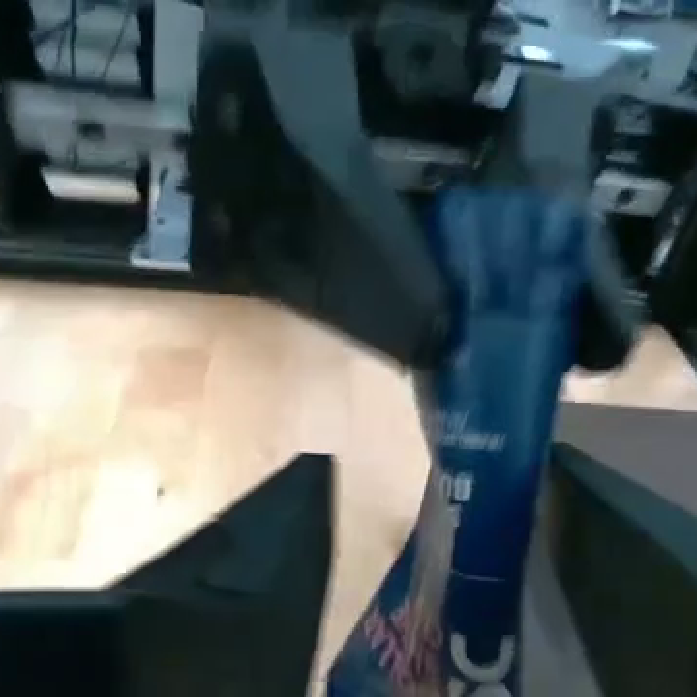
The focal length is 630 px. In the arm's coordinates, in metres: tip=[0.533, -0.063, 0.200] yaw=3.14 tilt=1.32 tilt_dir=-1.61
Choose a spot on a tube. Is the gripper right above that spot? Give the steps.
Tube: pixel (475, 543)
Going straight down, the gripper lands at: (437, 464)
Offset right in the picture ≈ 0.002 m
Offset up in the picture ≈ -0.022 m
Picture right, in the arm's axes = (cos(yaw), sin(yaw)) = (cos(3.14), sin(3.14)) = (-1.000, 0.002)
Picture up, in the arm's axes = (-sin(yaw), cos(yaw)) = (-0.002, -1.000)
Move = offset right × picture right + offset up × picture up = 0.002 × (-1.000, 0.002) + (-0.022) × (-0.002, -1.000) = (-0.002, 0.022) m
New position = tip + move = (0.533, -0.063) + (-0.002, 0.022) = (0.531, -0.041) m
Distance to move = √((-0.002)² + 0.022²) = 0.022 m
Lined up (within 0.02 m)? 0.022 ≥ 0.02, so no
